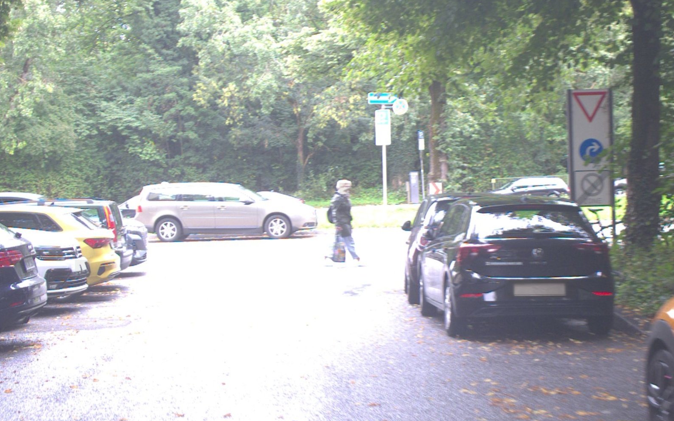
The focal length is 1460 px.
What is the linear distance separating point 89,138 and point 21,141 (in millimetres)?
3579

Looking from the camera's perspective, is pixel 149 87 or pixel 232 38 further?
pixel 149 87

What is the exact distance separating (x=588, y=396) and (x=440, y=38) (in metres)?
12.5

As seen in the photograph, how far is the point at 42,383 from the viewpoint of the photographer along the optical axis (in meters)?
11.1

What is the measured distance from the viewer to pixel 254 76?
71198 millimetres

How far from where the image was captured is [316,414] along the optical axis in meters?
9.67

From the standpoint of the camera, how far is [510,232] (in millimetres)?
14768

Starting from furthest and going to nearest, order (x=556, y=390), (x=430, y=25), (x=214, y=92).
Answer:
(x=214, y=92) > (x=430, y=25) > (x=556, y=390)

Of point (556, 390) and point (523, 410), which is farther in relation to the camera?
point (556, 390)

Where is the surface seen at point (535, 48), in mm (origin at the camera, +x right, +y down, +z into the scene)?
(3380, -2734, 24862)

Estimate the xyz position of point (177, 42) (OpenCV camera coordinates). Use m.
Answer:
(-8.48, -8.88, 77.59)

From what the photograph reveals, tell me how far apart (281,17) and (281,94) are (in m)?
3.91

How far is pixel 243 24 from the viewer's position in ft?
225

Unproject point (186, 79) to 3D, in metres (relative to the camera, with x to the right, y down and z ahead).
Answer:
(-7.80, -6.78, 75.83)

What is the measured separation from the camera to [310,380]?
1154 centimetres

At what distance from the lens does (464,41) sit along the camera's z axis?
2122 centimetres

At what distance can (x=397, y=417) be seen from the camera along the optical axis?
9411 millimetres

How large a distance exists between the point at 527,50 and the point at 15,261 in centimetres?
1487

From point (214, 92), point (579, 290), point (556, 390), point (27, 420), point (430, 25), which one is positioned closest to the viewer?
point (27, 420)

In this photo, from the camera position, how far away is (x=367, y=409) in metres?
9.83

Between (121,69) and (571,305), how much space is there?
214 feet

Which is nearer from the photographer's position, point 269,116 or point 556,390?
point 556,390

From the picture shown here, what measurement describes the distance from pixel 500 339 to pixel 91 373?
473 centimetres
